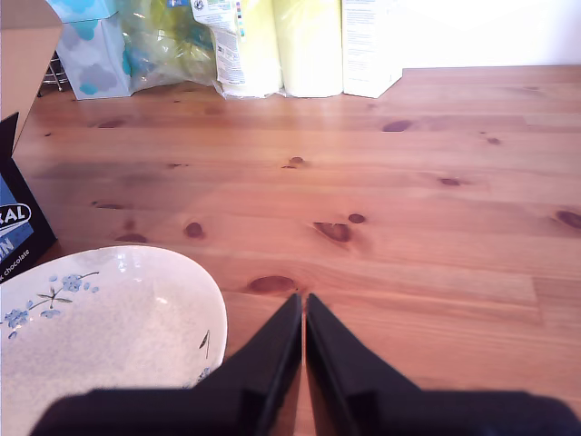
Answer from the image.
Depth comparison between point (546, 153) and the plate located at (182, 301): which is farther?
Point (546, 153)
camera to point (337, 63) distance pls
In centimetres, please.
59.1 centimetres
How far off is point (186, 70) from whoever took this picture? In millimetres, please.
672 millimetres
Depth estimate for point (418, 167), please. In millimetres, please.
429 millimetres
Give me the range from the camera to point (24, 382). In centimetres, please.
25.6 centimetres
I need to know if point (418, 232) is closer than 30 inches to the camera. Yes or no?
Yes
